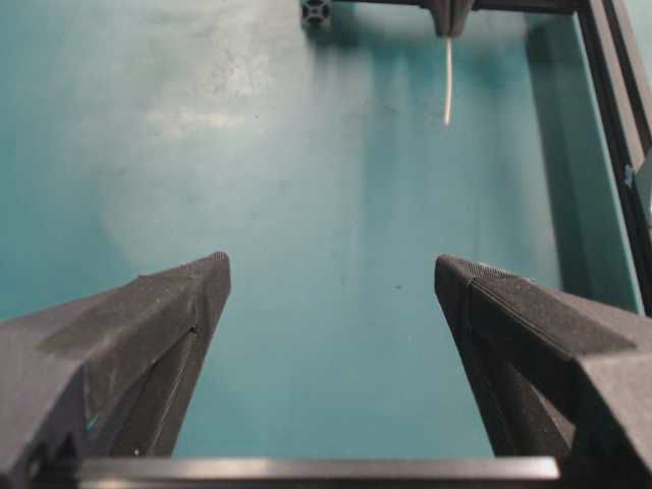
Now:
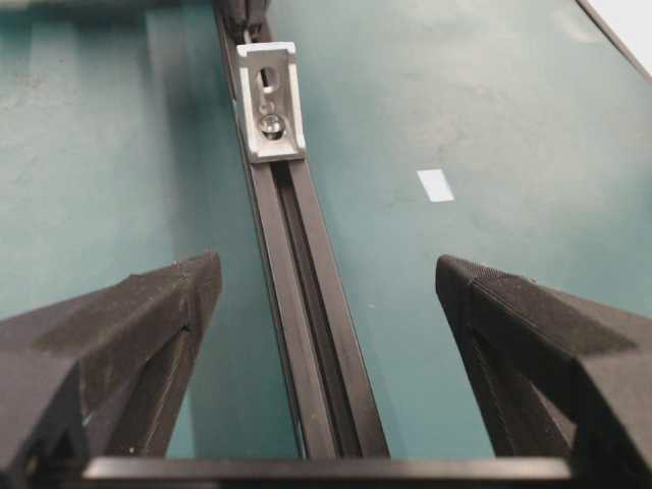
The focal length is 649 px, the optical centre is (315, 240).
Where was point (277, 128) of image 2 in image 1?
out of view
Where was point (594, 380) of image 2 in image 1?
on the gripper
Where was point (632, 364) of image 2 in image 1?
on the gripper
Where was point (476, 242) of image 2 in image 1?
out of view
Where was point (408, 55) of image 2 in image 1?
out of view
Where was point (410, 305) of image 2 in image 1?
out of view
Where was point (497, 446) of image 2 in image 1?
on the gripper
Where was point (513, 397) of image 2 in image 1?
on the gripper
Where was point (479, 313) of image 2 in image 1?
on the gripper
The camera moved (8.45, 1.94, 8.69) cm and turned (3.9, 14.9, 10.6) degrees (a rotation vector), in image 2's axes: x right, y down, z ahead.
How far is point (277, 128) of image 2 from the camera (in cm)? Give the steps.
Same point in image 1: out of view, so can't triangulate
Depth by eye ≈ 21.6 cm
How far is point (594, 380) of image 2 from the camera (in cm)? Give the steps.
Same point in image 1: it moves with the camera, so can't triangulate
Depth by eye ≈ 8.9 cm
